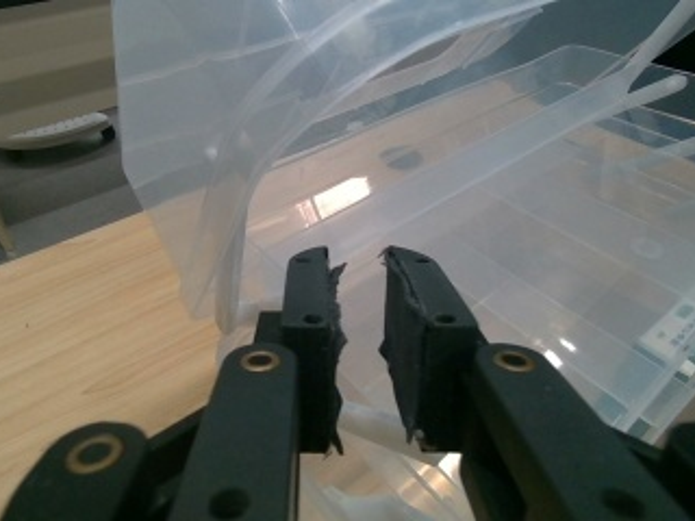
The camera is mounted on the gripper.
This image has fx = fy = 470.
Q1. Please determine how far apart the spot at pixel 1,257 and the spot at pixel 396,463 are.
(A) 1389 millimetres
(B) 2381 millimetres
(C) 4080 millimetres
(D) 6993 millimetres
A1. (A) 1389 millimetres

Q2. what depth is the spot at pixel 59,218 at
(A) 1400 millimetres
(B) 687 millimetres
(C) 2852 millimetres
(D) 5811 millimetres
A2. (A) 1400 millimetres

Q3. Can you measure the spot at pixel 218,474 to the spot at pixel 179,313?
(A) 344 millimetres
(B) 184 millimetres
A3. (A) 344 millimetres

